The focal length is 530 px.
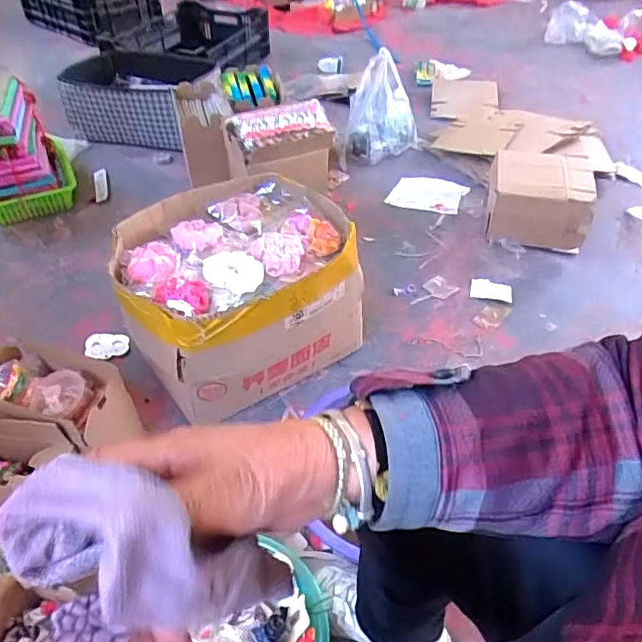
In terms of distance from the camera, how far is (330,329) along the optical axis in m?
0.933

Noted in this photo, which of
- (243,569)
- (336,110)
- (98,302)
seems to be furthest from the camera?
(336,110)

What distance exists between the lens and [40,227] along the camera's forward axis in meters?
1.422

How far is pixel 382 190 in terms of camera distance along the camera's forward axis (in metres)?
1.542

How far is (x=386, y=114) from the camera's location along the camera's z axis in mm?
1671

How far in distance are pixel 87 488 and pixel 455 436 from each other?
17.6 centimetres

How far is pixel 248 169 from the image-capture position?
1342mm

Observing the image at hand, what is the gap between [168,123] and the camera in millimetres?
1728

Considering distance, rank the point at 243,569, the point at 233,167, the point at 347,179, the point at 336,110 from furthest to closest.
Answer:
the point at 336,110 > the point at 347,179 > the point at 233,167 > the point at 243,569

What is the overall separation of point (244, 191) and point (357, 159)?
784 millimetres

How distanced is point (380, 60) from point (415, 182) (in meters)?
0.408

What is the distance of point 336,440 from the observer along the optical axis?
26.4cm

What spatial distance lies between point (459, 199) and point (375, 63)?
1.735 feet

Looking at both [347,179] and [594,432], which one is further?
[347,179]

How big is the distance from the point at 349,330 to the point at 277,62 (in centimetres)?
187.7

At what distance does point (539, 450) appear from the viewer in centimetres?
28.8

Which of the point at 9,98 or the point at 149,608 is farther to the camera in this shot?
the point at 9,98

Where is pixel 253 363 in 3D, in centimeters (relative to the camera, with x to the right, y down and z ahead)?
(-10.8, 6.8, 85.2)

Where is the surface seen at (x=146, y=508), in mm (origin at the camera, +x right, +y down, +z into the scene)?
(-65, 70, 199)

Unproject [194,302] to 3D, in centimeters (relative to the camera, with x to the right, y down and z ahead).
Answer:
(-18.8, -2.7, 79.3)

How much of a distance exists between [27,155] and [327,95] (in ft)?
3.724

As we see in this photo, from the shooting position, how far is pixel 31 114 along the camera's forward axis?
1.461 metres

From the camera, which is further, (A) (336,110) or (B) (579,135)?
(A) (336,110)
